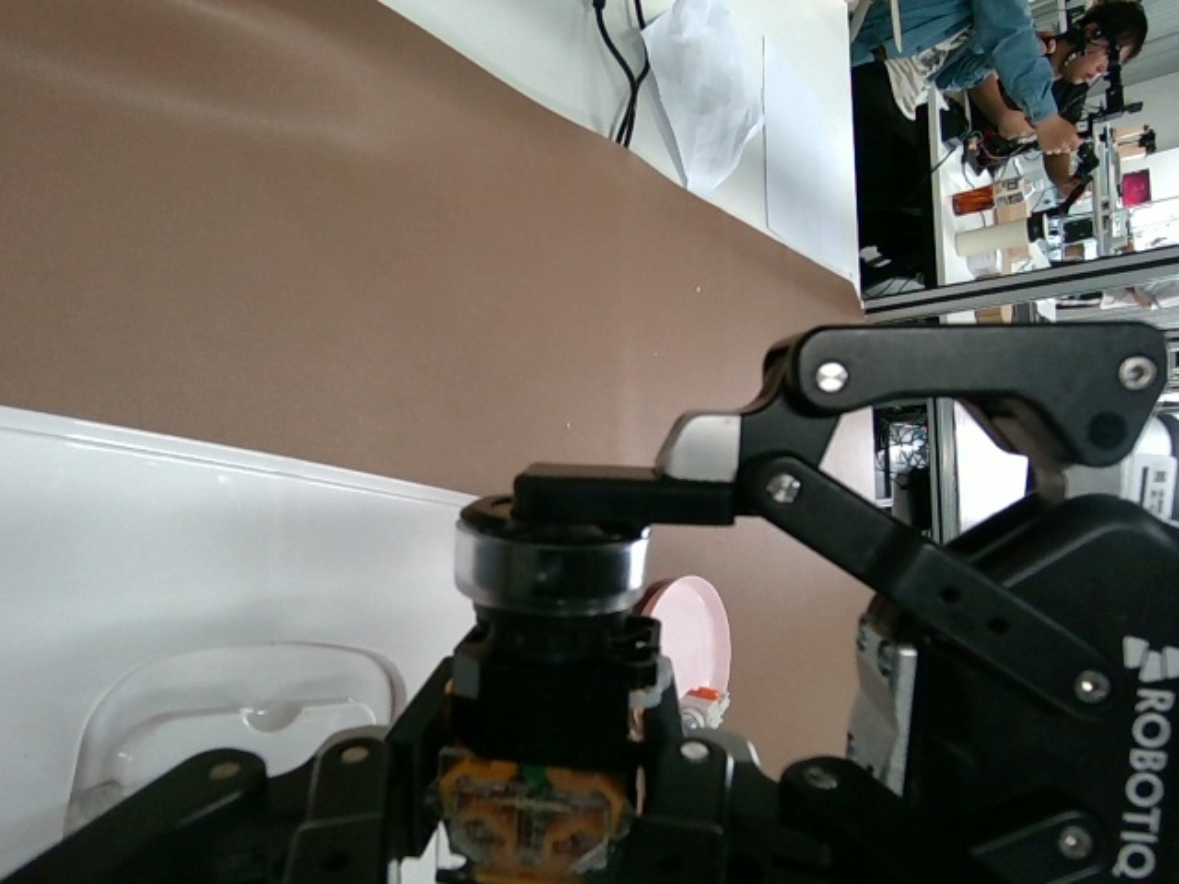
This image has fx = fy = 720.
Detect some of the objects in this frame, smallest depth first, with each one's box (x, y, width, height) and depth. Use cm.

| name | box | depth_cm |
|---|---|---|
| white plastic tray | [0, 407, 473, 468] | 24.1 |
| pink plate | [639, 576, 92, 120] | 78.5 |
| white paper sheet | [643, 0, 120, 195] | 87.1 |
| white paper sheet | [765, 29, 93, 251] | 114.8 |

